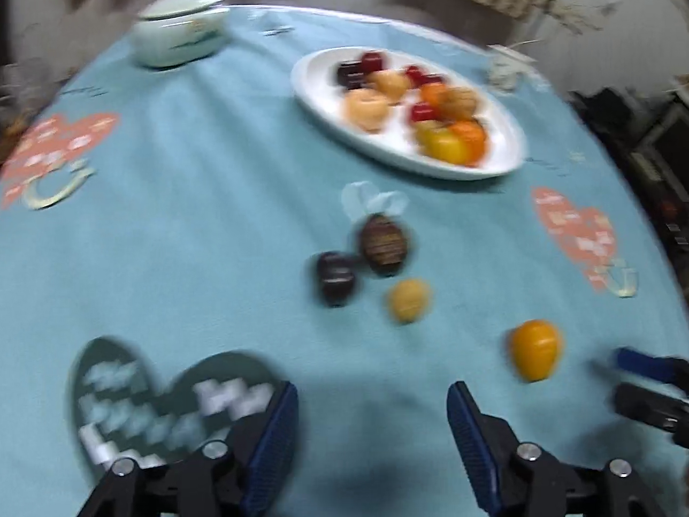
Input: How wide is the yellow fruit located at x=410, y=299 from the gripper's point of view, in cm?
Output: 2.5 cm
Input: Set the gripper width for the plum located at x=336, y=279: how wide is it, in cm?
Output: 2.2 cm
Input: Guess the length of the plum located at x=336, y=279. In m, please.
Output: 0.032 m
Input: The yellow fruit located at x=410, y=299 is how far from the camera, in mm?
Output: 194 mm
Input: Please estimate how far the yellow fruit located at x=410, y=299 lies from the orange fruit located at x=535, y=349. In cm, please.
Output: 9.3 cm
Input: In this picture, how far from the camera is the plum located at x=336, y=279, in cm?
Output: 18.7 cm
